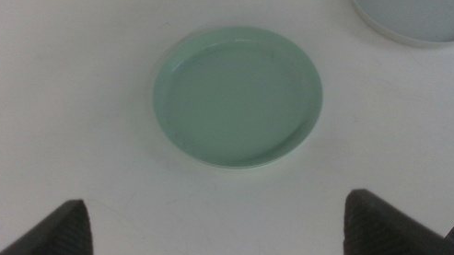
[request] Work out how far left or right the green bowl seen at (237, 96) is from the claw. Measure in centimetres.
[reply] Probably 3.1 centimetres right.
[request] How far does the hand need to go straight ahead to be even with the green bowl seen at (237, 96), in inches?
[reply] About 14.1 inches.
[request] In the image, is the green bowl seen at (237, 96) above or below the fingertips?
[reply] In the image, the green bowl seen at (237, 96) is above the fingertips.
